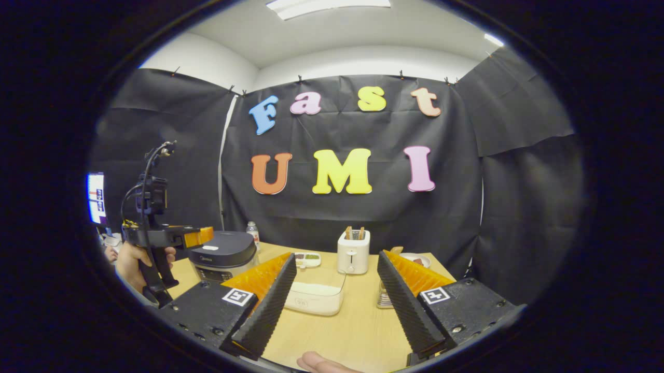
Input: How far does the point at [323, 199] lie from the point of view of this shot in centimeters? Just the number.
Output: 98.9
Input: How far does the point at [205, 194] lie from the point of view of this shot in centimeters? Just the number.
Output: 88.8
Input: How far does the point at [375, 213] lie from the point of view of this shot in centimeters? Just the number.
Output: 92.3
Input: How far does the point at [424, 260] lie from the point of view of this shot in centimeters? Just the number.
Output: 62.6
